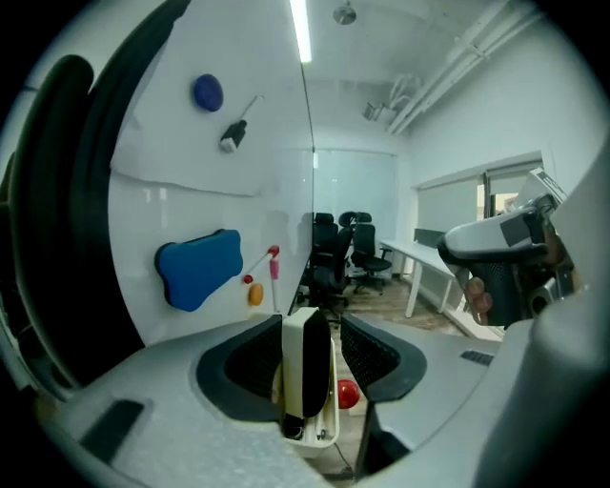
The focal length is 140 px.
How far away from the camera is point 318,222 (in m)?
2.42

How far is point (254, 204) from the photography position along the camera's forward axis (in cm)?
16.6

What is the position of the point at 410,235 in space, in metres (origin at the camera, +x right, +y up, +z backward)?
(1.980, 0.169, -2.505)

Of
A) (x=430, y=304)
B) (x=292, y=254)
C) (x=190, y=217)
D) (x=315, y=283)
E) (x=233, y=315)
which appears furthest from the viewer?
(x=430, y=304)

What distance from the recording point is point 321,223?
240.5 cm

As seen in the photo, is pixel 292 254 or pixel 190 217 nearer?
pixel 190 217

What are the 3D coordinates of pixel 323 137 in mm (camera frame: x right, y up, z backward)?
(262, 2013, -2348)

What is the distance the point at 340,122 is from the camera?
225.3 cm

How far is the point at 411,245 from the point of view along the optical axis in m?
2.02

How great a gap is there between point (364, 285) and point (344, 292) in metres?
0.47

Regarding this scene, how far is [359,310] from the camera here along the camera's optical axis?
5.808ft

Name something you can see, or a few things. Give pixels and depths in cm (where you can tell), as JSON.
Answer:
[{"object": "cream whiteboard box", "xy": [328, 433]}, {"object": "round blue magnet", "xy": [209, 92]}, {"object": "red ball", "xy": [349, 393]}, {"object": "eraser", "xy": [307, 367]}, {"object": "blue shaped magnet", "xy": [198, 268], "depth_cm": 7.5}]

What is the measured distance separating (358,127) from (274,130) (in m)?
3.08

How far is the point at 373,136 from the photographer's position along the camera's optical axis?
7.440 ft

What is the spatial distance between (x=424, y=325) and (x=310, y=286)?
1.50 metres

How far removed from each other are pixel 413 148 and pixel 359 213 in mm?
1766

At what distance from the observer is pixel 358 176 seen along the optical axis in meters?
2.44

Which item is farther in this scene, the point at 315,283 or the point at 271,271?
the point at 315,283
